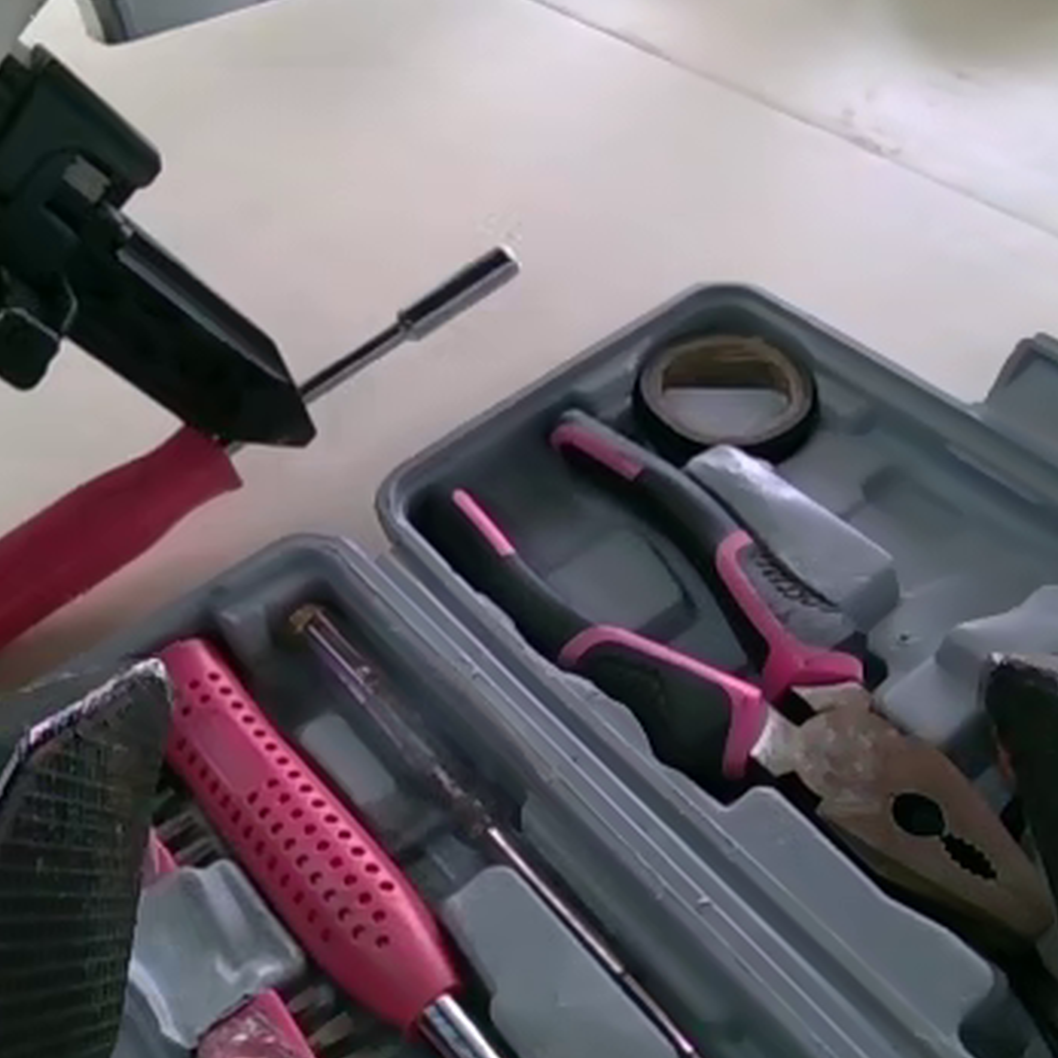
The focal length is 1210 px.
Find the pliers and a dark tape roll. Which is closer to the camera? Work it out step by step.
Pliers: pixel (894, 803), depth: about 21.6 cm
Dark tape roll: pixel (766, 428), depth: about 28.6 cm
Depths: 21.6 < 28.6
Answer: pliers
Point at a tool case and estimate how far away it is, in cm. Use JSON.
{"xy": [861, 1038], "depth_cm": 18.9}
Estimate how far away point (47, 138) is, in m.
0.234
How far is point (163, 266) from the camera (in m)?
0.259
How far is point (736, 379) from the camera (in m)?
0.301
